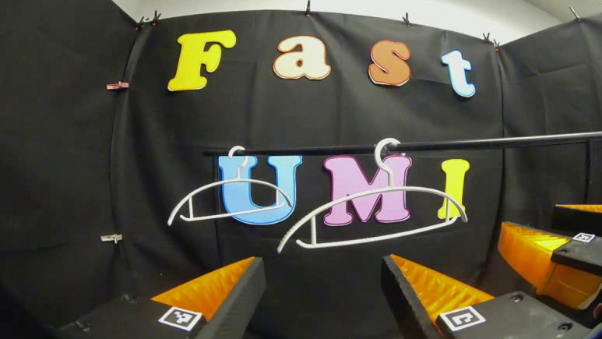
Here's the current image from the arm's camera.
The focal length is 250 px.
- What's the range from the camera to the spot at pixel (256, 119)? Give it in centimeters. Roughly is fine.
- Looks like 96 cm.
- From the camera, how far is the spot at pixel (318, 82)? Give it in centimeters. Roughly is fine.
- About 97 cm.
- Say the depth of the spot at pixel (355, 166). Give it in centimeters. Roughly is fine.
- Roughly 91 cm from the viewpoint.
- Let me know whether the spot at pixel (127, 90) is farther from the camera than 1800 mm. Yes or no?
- no
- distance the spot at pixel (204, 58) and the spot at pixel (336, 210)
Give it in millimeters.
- Best guess: 907 mm.
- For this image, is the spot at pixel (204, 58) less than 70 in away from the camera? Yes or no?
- yes
